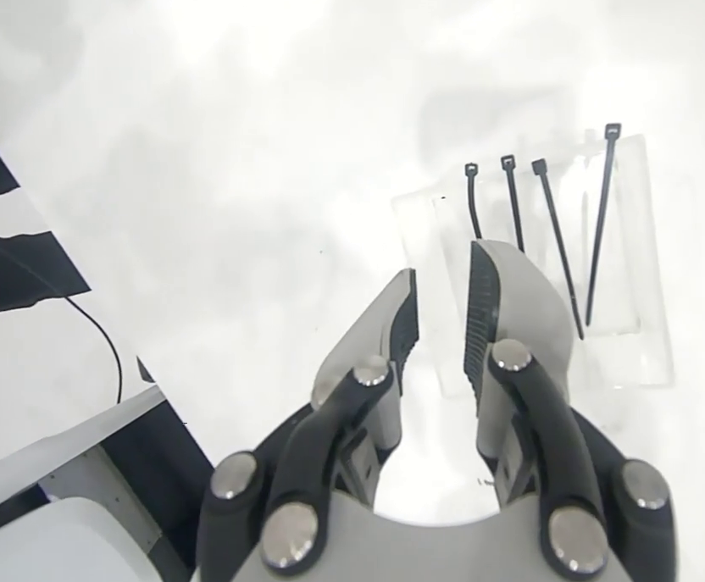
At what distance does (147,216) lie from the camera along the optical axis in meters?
0.277

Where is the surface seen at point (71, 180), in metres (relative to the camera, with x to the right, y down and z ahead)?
(-0.179, -0.076, 0.296)

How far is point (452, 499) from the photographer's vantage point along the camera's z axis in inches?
9.29

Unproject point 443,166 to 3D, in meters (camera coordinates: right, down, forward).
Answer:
(0.045, -0.060, 0.173)

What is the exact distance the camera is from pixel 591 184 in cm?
14.3

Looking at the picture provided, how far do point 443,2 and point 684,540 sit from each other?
29.1 cm

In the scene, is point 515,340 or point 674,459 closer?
point 515,340

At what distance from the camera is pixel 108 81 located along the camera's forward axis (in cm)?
25.4

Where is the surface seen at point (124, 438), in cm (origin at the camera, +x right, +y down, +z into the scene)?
(-32.8, 22.0, 68.3)

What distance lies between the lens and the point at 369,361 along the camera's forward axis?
0.089 meters

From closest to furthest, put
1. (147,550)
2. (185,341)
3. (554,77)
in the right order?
(554,77) < (185,341) < (147,550)

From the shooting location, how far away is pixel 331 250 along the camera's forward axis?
22.0 centimetres

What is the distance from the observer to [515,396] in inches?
2.88

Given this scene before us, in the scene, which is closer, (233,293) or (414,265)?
(414,265)

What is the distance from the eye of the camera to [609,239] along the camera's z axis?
146mm

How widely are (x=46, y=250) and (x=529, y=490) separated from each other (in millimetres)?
930

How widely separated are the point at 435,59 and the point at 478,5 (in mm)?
27

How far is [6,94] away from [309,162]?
225mm

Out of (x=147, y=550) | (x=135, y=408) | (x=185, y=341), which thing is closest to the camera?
(x=185, y=341)

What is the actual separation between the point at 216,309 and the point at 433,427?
0.161 m

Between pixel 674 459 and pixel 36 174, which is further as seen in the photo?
pixel 36 174

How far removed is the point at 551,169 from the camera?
0.489ft

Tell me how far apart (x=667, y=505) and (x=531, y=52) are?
0.531 feet
